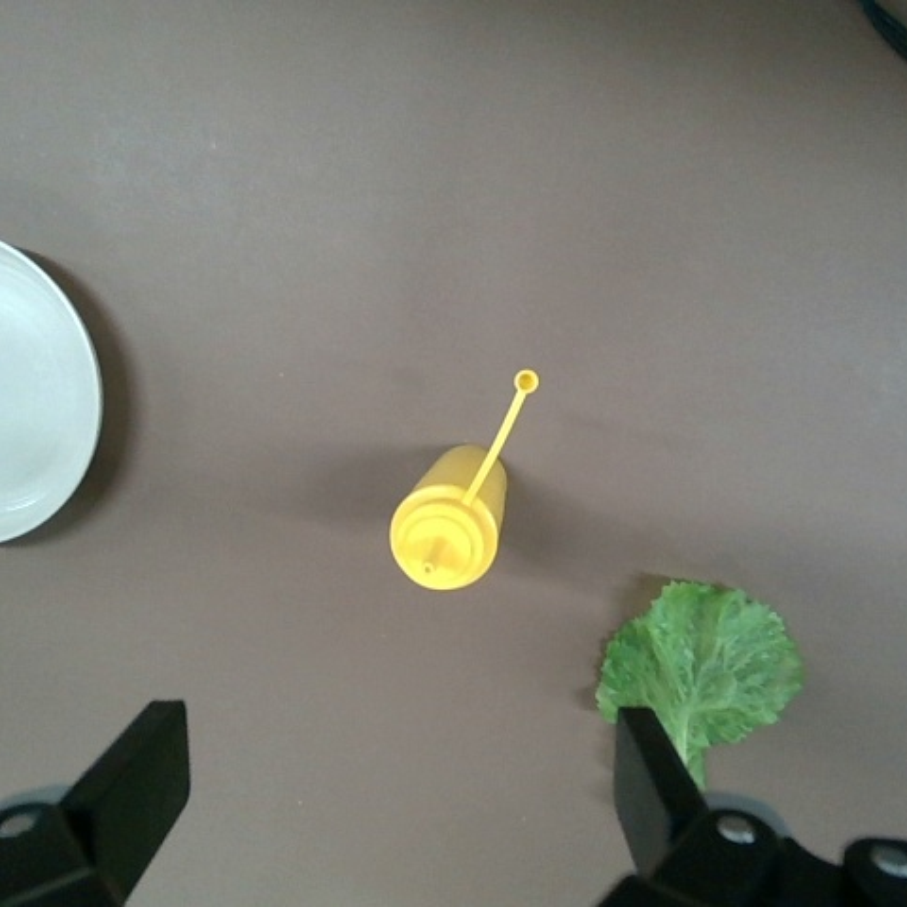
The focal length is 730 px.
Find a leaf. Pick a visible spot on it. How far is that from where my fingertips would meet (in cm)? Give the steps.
Where the fingertips would meet: at (408, 723), depth ≈ 16.4 cm
Leaf: at (709, 660), depth ≈ 44.1 cm
Ahead = object depth - fingertip depth = 44.1 - 16.4 = 27.7 cm
Right of the fingertips ≈ 16.4 cm
Down from the fingertips ≈ 6.4 cm
Total distance = sqrt(ahead^2 + right^2 + down^2) = sqrt(27.7^2 + 16.4^2 + 6.4^2) = 32.8 cm
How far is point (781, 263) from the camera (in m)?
0.420
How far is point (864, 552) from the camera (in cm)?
44.1
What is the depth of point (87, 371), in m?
0.455
